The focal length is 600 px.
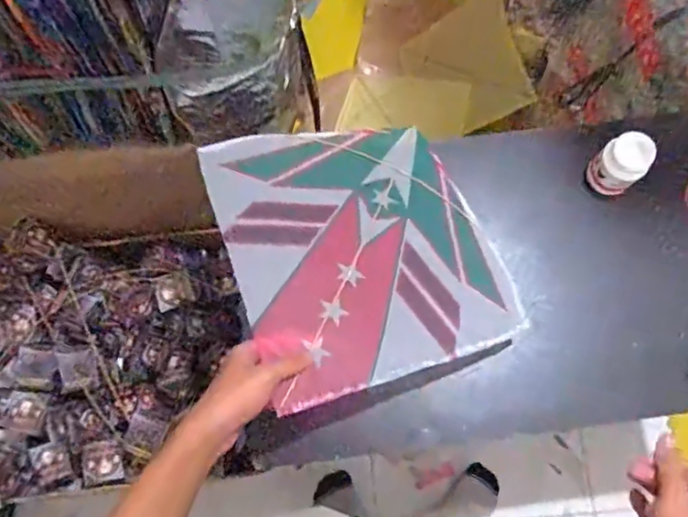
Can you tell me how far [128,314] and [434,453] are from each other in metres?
0.750

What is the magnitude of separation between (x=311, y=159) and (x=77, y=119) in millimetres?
298

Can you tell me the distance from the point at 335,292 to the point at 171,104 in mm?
322

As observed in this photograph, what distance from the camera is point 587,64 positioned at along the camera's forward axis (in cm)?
119.3

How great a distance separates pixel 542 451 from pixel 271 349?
1.109 m

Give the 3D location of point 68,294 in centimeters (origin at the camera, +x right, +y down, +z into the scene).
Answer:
(-47.3, 6.1, 103.7)

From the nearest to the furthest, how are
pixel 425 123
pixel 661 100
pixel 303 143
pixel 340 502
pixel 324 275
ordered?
1. pixel 324 275
2. pixel 303 143
3. pixel 661 100
4. pixel 340 502
5. pixel 425 123

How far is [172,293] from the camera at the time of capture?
3.500ft

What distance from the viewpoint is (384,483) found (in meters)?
1.364

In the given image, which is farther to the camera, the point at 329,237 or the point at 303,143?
the point at 303,143

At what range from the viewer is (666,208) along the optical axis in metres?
0.824

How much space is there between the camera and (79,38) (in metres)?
0.627

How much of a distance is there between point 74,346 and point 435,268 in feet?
2.149

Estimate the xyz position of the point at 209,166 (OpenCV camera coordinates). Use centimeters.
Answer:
(-15.3, -10.5, 69.3)

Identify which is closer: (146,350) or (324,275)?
(324,275)

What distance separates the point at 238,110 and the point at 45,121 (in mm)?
241

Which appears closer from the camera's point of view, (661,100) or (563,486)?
(661,100)

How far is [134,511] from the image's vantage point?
469 mm

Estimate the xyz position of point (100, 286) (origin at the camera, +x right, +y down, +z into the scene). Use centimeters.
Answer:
(-42.4, 5.0, 105.2)

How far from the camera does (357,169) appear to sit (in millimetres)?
769

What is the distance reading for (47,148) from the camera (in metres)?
0.834

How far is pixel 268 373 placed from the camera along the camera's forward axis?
0.574m

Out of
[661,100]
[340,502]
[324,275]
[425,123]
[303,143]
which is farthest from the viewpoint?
[425,123]
